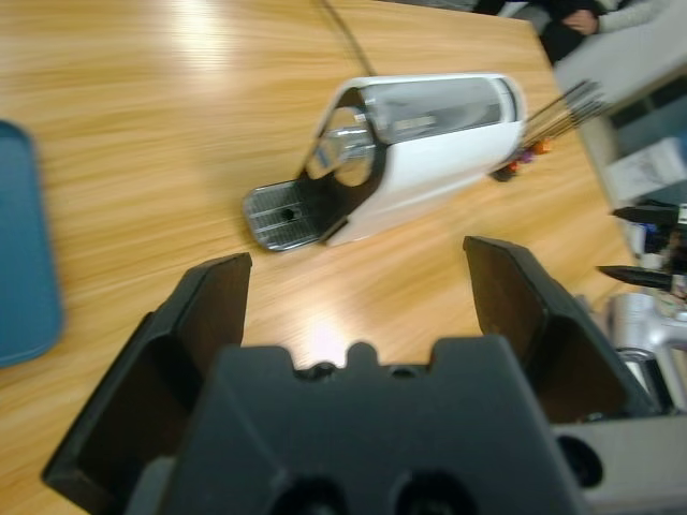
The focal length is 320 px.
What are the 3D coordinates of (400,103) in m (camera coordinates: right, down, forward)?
(0.042, -0.145, 0.264)

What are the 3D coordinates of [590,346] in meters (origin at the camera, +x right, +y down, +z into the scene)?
(0.053, 0.015, 0.069)

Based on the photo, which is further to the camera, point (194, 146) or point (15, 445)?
point (194, 146)

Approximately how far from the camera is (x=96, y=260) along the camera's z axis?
32.0 centimetres

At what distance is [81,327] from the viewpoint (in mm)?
304

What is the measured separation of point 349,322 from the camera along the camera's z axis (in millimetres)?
434

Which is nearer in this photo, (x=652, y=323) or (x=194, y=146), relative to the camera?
(x=194, y=146)

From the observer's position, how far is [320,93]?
48.9 centimetres

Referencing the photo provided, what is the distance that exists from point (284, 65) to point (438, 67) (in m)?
0.336

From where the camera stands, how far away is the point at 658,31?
4.741ft

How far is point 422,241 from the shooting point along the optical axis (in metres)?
0.524

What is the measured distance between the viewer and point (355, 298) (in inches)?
17.56

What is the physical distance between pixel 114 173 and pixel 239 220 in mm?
136

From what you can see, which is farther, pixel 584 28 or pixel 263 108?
pixel 584 28

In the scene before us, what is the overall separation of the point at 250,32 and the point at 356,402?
56.9 cm

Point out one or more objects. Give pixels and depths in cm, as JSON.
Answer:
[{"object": "machine", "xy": [419, 141], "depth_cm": 26.8}]

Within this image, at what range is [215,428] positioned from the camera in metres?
0.047

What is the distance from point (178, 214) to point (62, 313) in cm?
14.7
